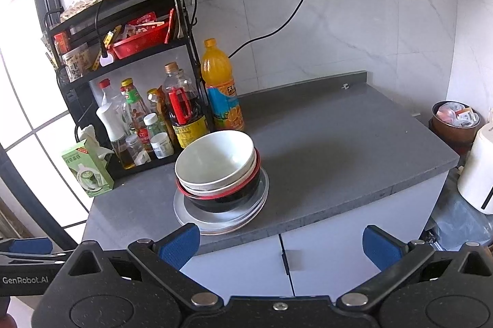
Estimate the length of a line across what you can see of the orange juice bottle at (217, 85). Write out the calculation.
True size ≈ 7.4 cm
Edges: (206, 88), (234, 82)
Size in pixels = √((234 − 206)² + (88 − 82)²) = 29 px
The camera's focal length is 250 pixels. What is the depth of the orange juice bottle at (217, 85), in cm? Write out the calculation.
Depth = focal length × true size / size in pixels = 250 × 7.4 / 29 = 63.8 cm
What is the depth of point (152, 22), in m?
0.559
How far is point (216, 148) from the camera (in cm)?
51.0
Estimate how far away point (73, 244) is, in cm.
98.8
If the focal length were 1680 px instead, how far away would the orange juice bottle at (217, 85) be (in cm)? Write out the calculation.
Depth = focal length × true size / size in pixels = 1680 × 7.4 / 29 = 428.7 cm
